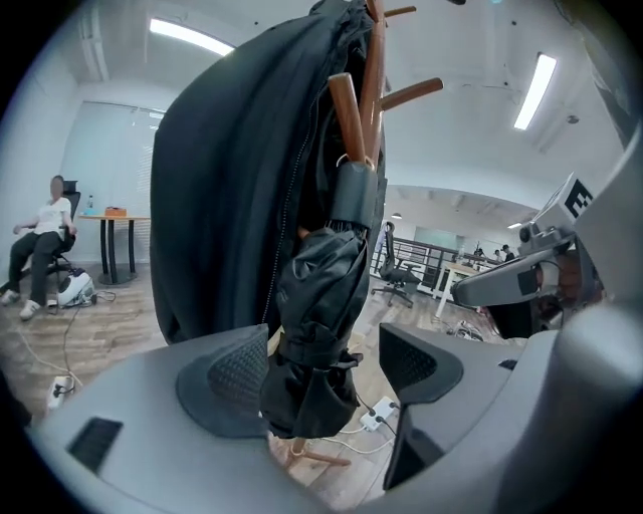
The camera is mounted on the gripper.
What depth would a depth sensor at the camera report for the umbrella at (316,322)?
0.115 m.

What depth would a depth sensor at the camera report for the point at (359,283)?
0.116 m.

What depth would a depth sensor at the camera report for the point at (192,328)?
0.137 m.

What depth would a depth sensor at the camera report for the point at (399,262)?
2.452 m.

